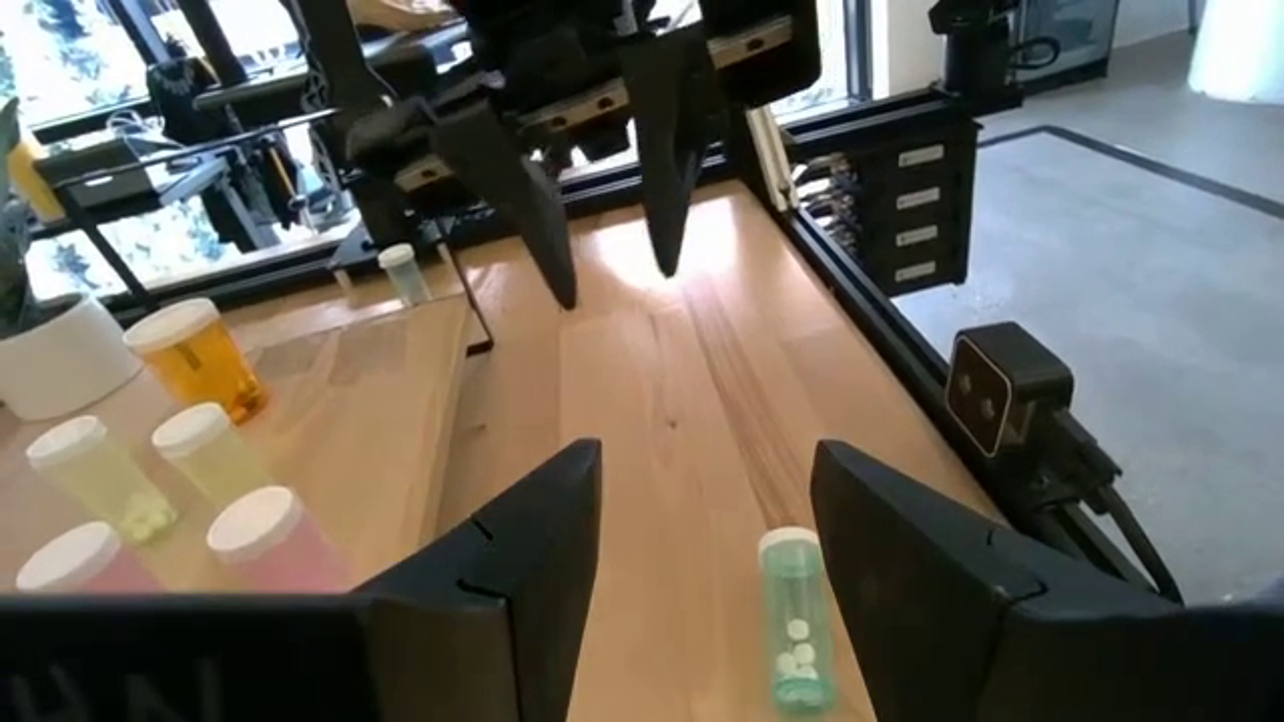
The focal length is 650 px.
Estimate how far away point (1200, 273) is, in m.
1.712
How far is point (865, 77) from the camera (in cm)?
313.2
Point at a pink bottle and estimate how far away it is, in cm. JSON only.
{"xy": [265, 540], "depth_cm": 20.4}
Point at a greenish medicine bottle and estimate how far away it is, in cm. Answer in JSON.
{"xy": [799, 642], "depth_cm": 24.0}
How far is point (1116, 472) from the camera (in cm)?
22.8
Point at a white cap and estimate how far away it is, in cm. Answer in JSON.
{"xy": [181, 319], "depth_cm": 35.6}
